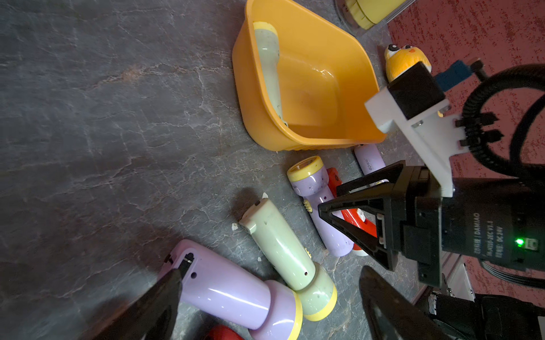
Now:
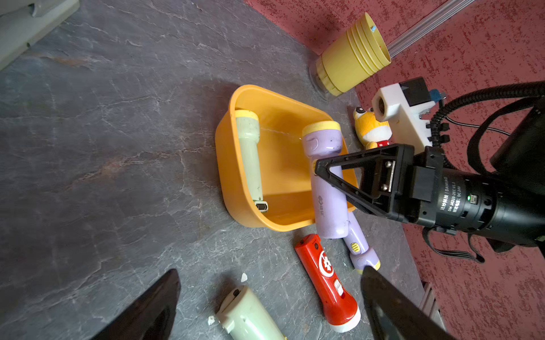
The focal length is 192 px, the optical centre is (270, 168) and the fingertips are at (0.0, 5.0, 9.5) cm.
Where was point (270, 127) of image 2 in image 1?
[290, 54]
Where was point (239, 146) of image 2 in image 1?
[258, 60]
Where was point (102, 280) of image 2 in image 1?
[133, 174]
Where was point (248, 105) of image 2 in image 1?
[266, 17]
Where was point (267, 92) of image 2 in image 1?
[287, 1]
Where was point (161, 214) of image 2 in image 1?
[182, 125]
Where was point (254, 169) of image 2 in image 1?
[274, 87]
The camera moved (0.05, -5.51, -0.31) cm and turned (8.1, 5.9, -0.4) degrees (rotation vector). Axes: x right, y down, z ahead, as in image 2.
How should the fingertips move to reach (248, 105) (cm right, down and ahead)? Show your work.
Same point in image 1: (266, 17)
Lens distortion: small, but non-square pixels can throw off triangulation
Depth by eye: about 25.4 cm
Right of the camera: about -2.9 cm
Down from the camera: about -7.9 cm
From the fingertips = (right, down, depth) - fingertips = (-2.9, -7.9, 25.4) - (0.0, 5.0, 9.5) = (-2.9, -12.9, 15.9) cm
Between the fingers? no
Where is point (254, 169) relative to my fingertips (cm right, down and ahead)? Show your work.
Same point in image 1: (274, 87)
Lens distortion: small, but non-square pixels can throw off triangulation
Depth by eye: about 22.6 cm
Right of the camera = (x - centre x) * depth / focal length = (254 - 270) * 22.6 / 192 = -1.9 cm
Down from the camera = (y - centre y) * depth / focal length = (169 - 168) * 22.6 / 192 = 0.1 cm
From the fingertips = (right, down, depth) - fingertips = (-1.9, 0.1, 22.6) - (0.0, 5.0, 9.5) = (-1.9, -4.9, 13.1) cm
Between the fingers? no
